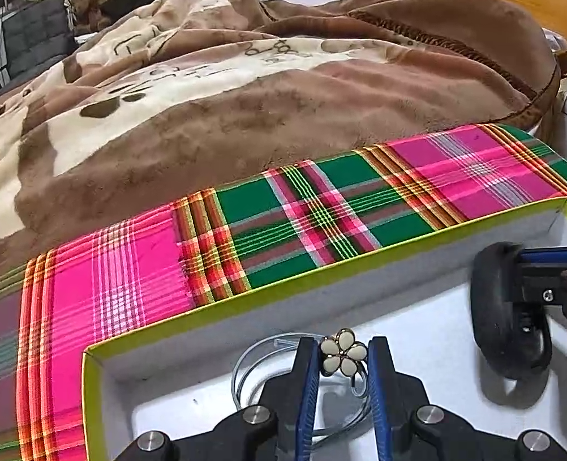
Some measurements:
**Question:** Say which is nearer to the lens: the surface at (78, 254) or the surface at (363, 12).
**Answer:** Going with the surface at (78, 254).

**Question:** What's the distance to the surface at (164, 238) from the camera position in mm? No need to be exact.
**Answer:** 213 mm, roughly.

**Question:** Find the depth of the surface at (86, 433). Measure in mm. No need to be exact.
**Answer:** Maybe 97 mm.

**Question:** Which is the more distant of the surface at (544, 141) and the surface at (123, 301)?
**Answer:** The surface at (544, 141) is the farther one.

**Question:** From the camera's point of view, is the surface at (412, 203) more than 390 mm away? Yes or no?
**Answer:** no

**Question:** In three-dimensional space, how far apart are the surface at (412, 203) and the surface at (86, 433) in mm? No need to be exact.
**Answer:** It comes to 221 mm.

